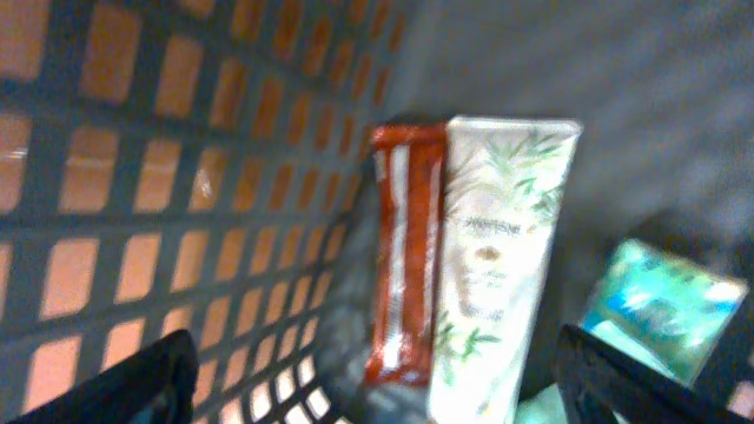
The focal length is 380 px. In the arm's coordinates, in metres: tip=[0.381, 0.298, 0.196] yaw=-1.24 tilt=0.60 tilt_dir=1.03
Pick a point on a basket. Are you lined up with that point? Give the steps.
Basket: pixel (177, 177)
Spot straight below the gripper: (472, 270)
Offset right in the image ≈ -0.095 m
Offset up in the image ≈ 0.046 m
Image right, in the arm's axes = (cos(yaw), sin(yaw)) = (cos(-1.24), sin(-1.24)) = (0.325, -0.946)
Image up, in the arm's axes = (-sin(yaw), cos(yaw)) = (0.946, 0.325)
Move = offset right · image right + offset up · image up = -0.095 · (0.325, -0.946) + 0.046 · (0.946, 0.325) = (0.013, 0.105) m
Goal = tip + move = (0.381, 0.298) + (0.013, 0.105) = (0.394, 0.403) m
Length of the move = √(0.013² + 0.105²) = 0.106 m
Lined up (within 0.02 m)? 0.106 ≥ 0.02, so no
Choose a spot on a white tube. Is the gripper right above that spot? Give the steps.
White tube: pixel (495, 259)
Spot straight below the gripper: (472, 270)
Offset right in the image ≈ 0.012 m
Offset up in the image ≈ 0.007 m
Image right, in the arm's axes = (cos(yaw), sin(yaw)) = (cos(-1.24), sin(-1.24)) = (0.325, -0.946)
Image up, in the arm's axes = (-sin(yaw), cos(yaw)) = (0.946, 0.325)
Move = offset right · image right + offset up · image up = 0.012 · (0.325, -0.946) + 0.007 · (0.946, 0.325) = (0.011, -0.009) m
Goal = tip + move = (0.381, 0.298) + (0.011, -0.009) = (0.392, 0.289) m
Length of the move = √(0.011² + (-0.009)²) = 0.014 m
Lined up (within 0.02 m)? 0.014 < 0.02, so yes
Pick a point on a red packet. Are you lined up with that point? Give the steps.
Red packet: pixel (407, 247)
Spot straight below the gripper: (472, 270)
Offset right in the image ≈ -0.044 m
Offset up in the image ≈ 0.011 m
Image right, in the arm's axes = (cos(yaw), sin(yaw)) = (cos(-1.24), sin(-1.24)) = (0.325, -0.946)
Image up, in the arm's axes = (-sin(yaw), cos(yaw)) = (0.946, 0.325)
Move = offset right · image right + offset up · image up = -0.044 · (0.325, -0.946) + 0.011 · (0.946, 0.325) = (-0.004, 0.045) m
Goal = tip + move = (0.381, 0.298) + (-0.004, 0.045) = (0.377, 0.343) m
Length of the move = √((-0.004)² + 0.045²) = 0.045 m
Lined up (within 0.02 m)? 0.045 ≥ 0.02, so no
